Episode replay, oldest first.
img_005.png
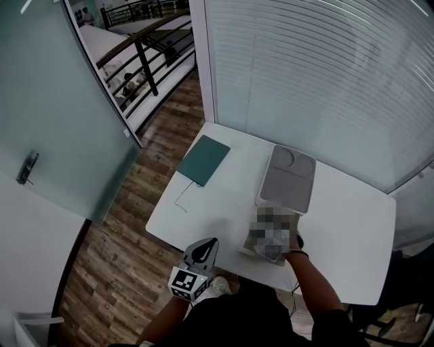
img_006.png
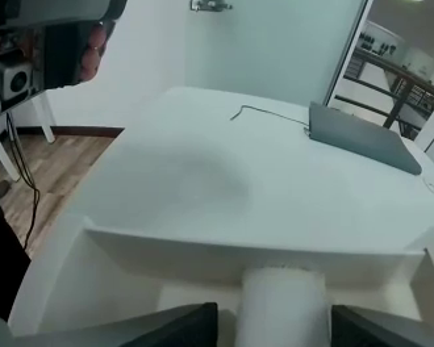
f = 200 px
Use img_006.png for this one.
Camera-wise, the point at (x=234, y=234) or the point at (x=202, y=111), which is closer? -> the point at (x=234, y=234)
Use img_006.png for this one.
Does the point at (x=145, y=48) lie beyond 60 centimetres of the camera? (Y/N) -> Y
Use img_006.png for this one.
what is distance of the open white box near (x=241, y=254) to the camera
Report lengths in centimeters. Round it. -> 10 centimetres
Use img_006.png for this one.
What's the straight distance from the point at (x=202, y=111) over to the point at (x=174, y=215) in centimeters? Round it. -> 22 centimetres
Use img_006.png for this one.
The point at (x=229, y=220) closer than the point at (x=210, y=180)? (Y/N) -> Y
